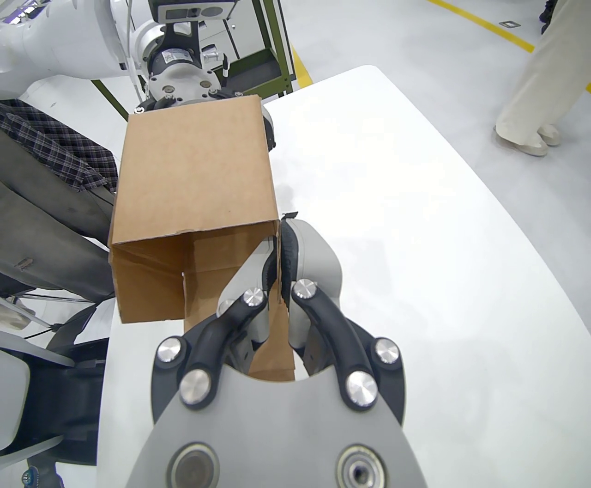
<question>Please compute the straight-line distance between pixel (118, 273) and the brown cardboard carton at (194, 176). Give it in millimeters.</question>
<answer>Approx. 65mm</answer>
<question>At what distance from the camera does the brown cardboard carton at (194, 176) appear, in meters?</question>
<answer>Approx. 0.116m</answer>
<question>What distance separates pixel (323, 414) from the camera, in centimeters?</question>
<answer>Approx. 5.1cm</answer>
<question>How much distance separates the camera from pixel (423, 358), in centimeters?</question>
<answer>Approx. 22.3cm</answer>
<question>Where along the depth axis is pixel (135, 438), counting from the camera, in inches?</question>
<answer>Approx. 10.3in</answer>
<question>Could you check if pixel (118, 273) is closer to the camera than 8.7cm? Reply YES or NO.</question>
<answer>NO</answer>
